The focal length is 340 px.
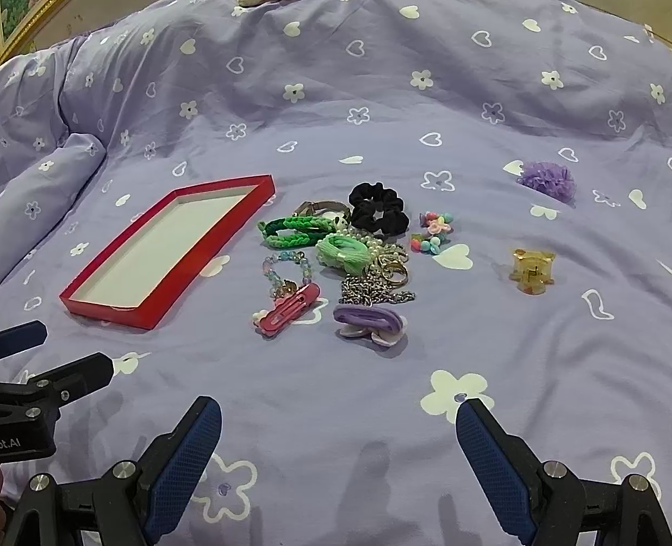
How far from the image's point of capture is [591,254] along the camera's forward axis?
25.5 cm

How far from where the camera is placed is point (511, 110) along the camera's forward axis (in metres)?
0.481

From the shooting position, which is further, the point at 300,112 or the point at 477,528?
the point at 300,112

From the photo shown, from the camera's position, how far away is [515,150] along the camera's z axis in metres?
0.457

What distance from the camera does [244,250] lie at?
0.365 metres

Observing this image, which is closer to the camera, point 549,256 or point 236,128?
point 549,256

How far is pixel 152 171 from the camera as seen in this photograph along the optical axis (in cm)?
64.5

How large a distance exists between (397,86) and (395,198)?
0.344m

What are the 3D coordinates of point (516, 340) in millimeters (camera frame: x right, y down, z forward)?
(124, 44, 202)

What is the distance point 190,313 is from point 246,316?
6.3cm

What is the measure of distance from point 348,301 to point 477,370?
11.7 cm

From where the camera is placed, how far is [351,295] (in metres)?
0.274

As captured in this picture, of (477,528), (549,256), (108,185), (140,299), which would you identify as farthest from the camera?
(108,185)

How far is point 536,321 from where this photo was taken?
212mm

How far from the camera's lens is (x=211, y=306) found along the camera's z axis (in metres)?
0.292

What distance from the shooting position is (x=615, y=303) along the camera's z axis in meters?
0.210

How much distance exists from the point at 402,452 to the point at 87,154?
98.4 cm

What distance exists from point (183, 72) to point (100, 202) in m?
0.347

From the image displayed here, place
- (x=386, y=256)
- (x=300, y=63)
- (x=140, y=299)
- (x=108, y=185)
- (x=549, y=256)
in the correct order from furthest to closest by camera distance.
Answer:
(x=108, y=185) > (x=300, y=63) > (x=140, y=299) > (x=386, y=256) > (x=549, y=256)

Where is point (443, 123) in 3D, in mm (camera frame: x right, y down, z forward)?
(186, -266, 524)

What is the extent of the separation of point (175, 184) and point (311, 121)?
0.289 metres

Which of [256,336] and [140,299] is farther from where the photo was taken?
[140,299]

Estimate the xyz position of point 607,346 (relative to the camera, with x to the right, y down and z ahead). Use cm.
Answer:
(19.5, 4.6, 17.8)
